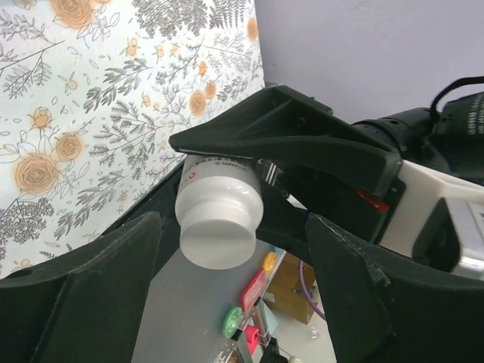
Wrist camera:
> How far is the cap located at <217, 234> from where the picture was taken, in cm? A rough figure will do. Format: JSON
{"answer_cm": 15}
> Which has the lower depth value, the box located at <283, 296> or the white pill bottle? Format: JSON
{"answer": "white pill bottle"}
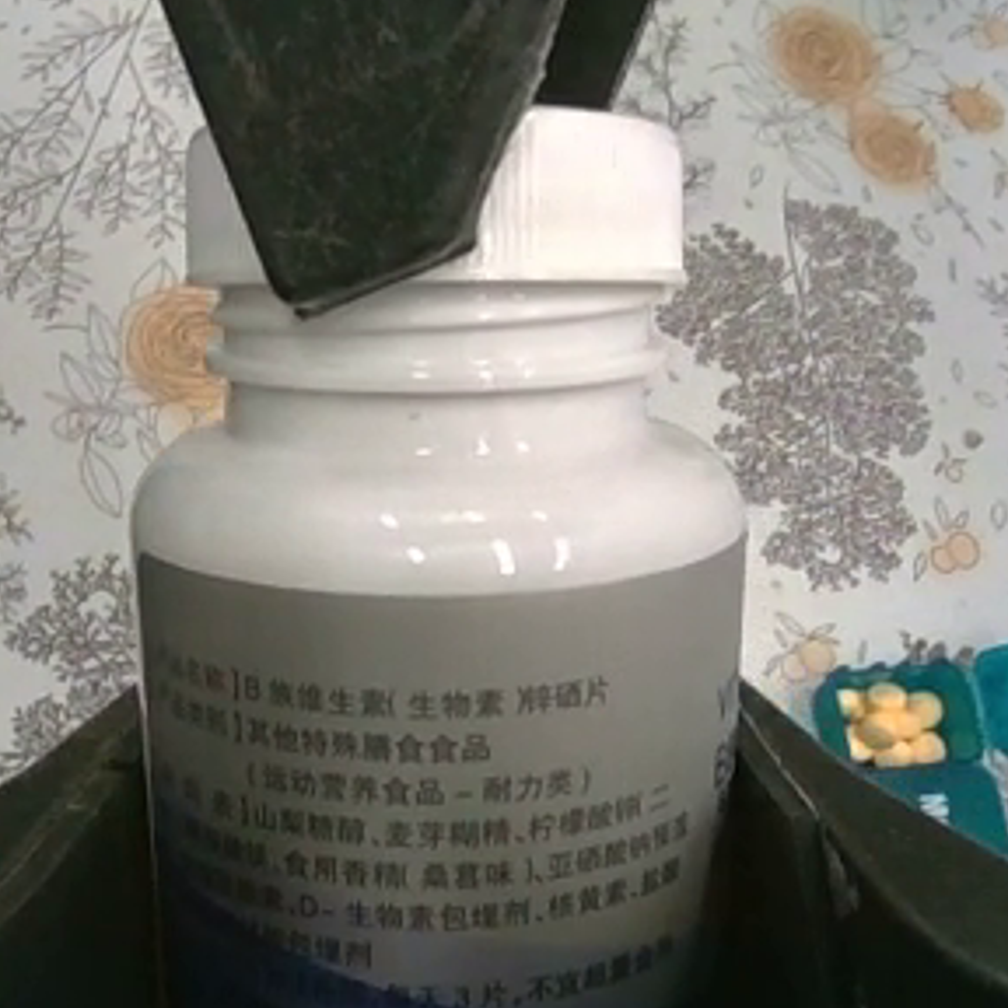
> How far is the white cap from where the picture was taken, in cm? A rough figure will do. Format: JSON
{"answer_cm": 10}
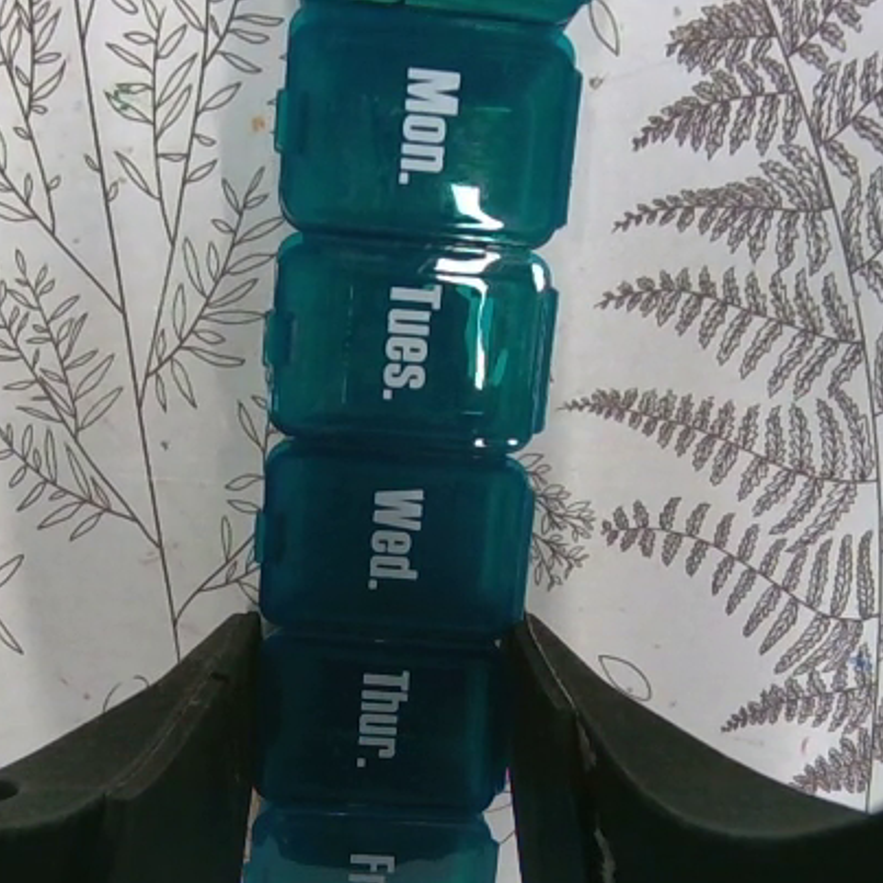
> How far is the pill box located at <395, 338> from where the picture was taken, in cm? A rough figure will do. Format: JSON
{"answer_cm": 12}
